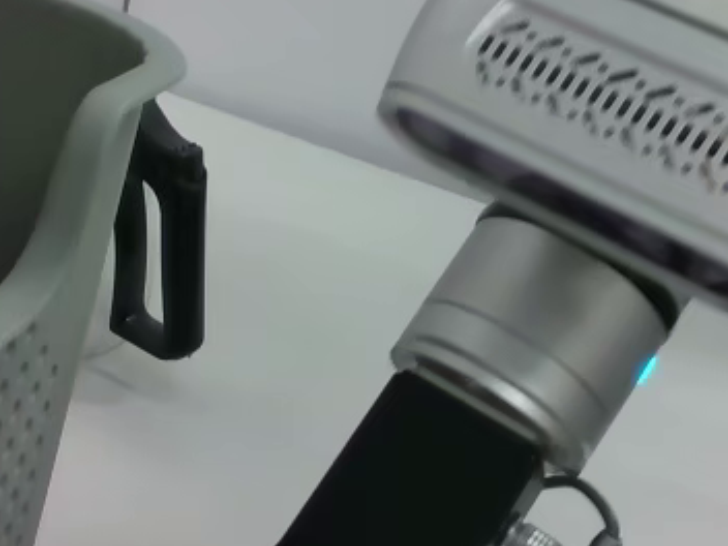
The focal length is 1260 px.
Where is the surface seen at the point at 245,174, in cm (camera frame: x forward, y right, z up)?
(82.8, -7.8, 6.5)

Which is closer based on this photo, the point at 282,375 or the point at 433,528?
the point at 433,528

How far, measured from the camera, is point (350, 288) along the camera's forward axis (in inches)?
27.76

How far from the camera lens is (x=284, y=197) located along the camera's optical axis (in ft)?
2.651

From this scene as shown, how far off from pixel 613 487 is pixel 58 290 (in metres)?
0.389

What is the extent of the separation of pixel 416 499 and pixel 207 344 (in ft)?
1.092

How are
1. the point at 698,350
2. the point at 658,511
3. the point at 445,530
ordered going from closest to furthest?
the point at 445,530, the point at 658,511, the point at 698,350

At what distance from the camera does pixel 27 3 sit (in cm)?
32.4

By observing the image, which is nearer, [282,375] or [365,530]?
[365,530]

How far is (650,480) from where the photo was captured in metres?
0.603

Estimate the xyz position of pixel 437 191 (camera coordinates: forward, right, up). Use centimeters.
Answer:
(90.6, 5.3, 5.9)

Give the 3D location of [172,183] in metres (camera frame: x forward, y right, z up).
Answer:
(0.498, -0.076, 0.036)

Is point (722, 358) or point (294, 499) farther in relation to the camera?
point (722, 358)

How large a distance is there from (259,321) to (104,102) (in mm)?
385

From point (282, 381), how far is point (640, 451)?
0.182m

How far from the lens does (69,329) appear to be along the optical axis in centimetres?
30.2

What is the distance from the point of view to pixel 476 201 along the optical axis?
915mm

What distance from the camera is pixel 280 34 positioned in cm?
91.9

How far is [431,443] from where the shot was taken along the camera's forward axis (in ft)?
0.919

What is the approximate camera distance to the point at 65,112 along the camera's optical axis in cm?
33.0

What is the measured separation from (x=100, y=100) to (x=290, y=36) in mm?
677

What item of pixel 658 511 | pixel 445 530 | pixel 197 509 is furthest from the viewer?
pixel 658 511

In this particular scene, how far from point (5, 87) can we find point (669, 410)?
449 mm
